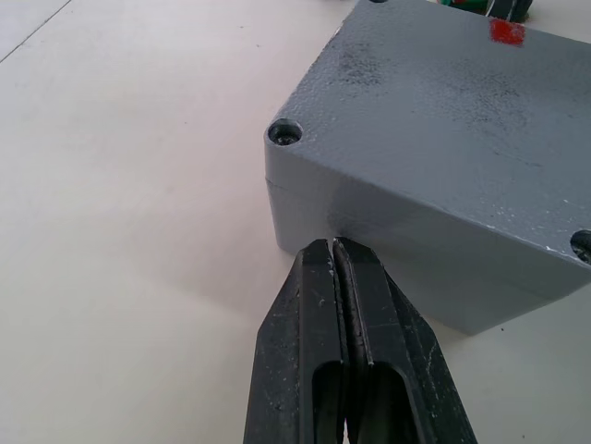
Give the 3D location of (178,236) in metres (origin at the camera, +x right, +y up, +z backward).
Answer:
(-0.038, -0.005, -0.118)

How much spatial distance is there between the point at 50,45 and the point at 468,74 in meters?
0.181

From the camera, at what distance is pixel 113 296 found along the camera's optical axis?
108 millimetres

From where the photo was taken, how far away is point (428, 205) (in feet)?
0.221

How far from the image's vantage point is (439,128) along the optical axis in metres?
0.078

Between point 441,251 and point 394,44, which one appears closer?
point 441,251

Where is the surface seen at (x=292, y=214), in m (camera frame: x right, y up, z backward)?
(-0.001, 0.002, -0.093)

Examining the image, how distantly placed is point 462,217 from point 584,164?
0.032 m

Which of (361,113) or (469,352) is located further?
(469,352)

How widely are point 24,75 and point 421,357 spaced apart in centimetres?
19.1

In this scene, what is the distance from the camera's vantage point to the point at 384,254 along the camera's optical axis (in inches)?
3.38

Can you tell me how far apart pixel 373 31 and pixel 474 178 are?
52mm

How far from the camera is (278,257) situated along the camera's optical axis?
0.114 metres

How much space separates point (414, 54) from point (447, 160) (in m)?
0.037

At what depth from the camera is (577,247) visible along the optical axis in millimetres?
64

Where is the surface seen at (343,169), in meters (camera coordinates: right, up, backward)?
(0.009, 0.010, -0.070)

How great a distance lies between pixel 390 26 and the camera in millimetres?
99

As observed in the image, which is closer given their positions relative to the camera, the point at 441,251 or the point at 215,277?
the point at 441,251

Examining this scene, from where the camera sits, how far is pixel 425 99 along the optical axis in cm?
8.3

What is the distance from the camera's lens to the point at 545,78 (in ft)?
0.288
